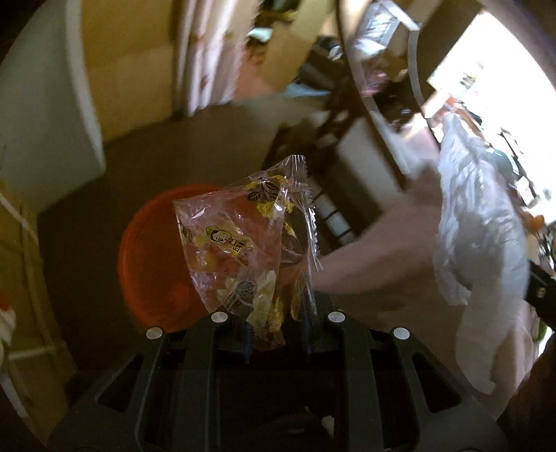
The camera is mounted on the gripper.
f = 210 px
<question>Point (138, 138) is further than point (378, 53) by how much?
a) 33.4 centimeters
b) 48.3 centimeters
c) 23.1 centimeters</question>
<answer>b</answer>
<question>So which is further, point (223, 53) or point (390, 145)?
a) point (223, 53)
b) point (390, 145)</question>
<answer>a</answer>
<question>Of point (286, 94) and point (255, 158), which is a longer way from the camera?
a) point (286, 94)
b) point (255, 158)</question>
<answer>a</answer>
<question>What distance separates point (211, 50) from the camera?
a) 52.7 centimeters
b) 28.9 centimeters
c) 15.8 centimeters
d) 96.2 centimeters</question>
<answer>d</answer>
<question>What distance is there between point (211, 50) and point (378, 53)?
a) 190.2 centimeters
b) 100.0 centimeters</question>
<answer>b</answer>
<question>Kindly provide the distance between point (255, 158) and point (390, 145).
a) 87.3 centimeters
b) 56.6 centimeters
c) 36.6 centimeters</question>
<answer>a</answer>
